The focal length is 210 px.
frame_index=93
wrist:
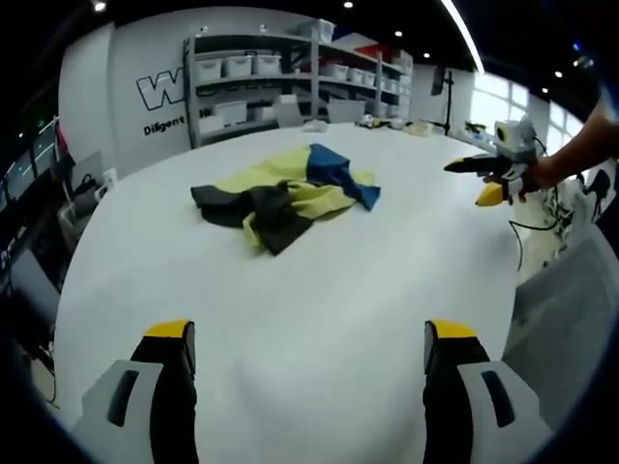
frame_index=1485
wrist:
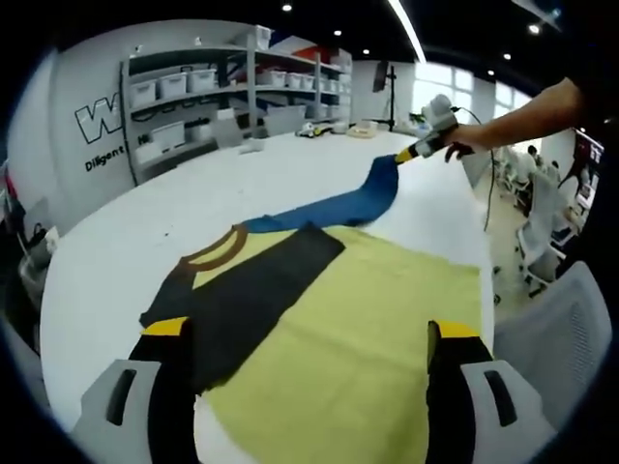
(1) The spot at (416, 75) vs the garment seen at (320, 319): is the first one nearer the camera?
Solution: no
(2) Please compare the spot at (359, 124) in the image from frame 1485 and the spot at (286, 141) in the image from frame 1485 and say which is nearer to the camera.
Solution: spot at (286, 141) in the image from frame 1485
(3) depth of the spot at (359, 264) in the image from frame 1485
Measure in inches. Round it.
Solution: 12
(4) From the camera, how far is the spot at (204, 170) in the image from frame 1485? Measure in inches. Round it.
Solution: 28
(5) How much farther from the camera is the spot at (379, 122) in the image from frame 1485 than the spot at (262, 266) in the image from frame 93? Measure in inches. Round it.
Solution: 60
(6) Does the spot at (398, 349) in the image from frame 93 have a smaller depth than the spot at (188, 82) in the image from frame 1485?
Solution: yes
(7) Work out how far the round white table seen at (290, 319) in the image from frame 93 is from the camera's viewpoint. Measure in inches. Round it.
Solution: 7
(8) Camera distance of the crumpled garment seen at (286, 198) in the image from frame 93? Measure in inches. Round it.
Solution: 12
